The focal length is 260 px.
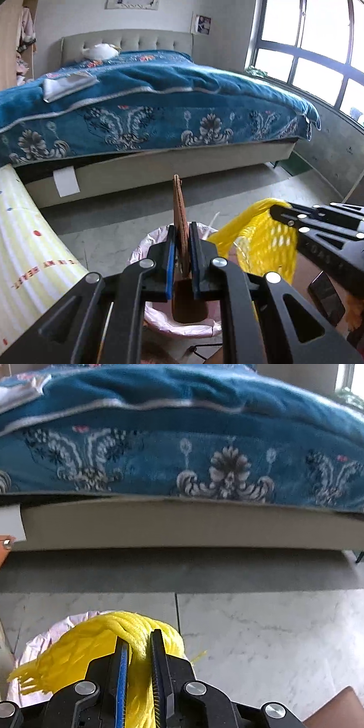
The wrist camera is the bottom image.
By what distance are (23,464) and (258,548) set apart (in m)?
0.81

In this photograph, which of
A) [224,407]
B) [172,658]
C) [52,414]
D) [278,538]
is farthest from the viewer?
[278,538]

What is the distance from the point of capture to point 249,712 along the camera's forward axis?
70 mm

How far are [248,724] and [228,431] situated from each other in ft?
1.62

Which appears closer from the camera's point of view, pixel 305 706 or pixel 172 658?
pixel 172 658

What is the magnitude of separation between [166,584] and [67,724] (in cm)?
72.2

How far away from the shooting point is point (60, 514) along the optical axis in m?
0.57

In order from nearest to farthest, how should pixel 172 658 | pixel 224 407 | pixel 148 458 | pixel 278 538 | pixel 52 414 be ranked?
1. pixel 172 658
2. pixel 52 414
3. pixel 224 407
4. pixel 148 458
5. pixel 278 538

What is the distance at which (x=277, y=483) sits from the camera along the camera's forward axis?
0.56m

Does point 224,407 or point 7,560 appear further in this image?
point 7,560

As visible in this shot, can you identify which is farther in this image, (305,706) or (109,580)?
(109,580)

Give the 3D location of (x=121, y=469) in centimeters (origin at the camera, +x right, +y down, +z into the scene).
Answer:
(-11.6, -15.3, 49.2)

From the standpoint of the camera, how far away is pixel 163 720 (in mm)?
64

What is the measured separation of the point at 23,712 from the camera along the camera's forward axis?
5.7cm

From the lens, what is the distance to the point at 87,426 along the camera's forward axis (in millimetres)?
420

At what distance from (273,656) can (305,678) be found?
118 mm

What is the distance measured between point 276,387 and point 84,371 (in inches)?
15.39

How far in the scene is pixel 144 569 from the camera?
2.640 feet

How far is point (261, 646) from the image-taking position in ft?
2.14

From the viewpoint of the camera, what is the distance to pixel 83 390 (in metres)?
0.38

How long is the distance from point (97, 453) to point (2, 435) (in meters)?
0.20

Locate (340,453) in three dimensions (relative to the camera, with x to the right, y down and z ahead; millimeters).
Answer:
(388, -228, 513)

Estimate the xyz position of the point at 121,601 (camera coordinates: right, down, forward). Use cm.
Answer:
(-17.0, 15.7, 70.5)
